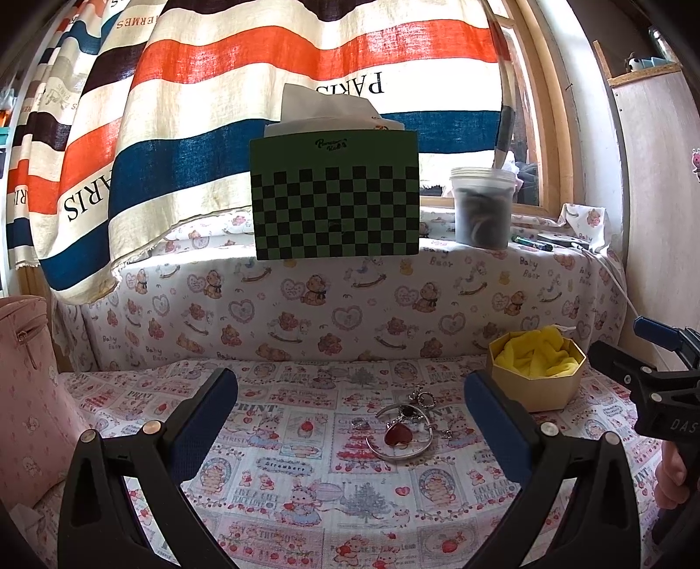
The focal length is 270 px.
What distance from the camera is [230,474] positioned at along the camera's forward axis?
0.532 ft

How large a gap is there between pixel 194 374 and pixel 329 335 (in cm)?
18.9

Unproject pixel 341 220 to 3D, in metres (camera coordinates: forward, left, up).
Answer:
(0.264, 0.007, 0.072)

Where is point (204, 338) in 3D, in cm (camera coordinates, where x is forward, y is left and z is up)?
(33.2, 19.9, -6.3)

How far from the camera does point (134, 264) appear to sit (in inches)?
12.67

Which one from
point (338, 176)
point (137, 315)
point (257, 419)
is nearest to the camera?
point (257, 419)

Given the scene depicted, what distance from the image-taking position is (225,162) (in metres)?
0.261

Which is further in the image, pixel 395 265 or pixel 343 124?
pixel 395 265

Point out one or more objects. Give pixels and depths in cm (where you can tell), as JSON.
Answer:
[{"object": "chain", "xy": [422, 398]}, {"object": "red heart pendant", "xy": [396, 434], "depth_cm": 20.6}, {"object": "silver bangle", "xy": [400, 455]}, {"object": "ring", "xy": [359, 423]}, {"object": "green checkered tissue box", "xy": [335, 197], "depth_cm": 25.5}, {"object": "gold octagonal box", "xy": [536, 385], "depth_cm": 20.0}]

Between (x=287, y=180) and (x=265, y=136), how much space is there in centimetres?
6.3

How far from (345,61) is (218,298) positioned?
15.61 inches

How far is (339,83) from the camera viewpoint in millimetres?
327

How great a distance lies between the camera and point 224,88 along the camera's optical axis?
0.743 feet

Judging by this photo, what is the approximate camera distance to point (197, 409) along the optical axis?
0.072 metres

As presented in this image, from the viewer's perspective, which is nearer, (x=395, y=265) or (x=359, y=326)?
(x=395, y=265)

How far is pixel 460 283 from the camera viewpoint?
307 millimetres

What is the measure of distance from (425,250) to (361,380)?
0.547 ft

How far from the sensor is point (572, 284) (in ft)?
0.981
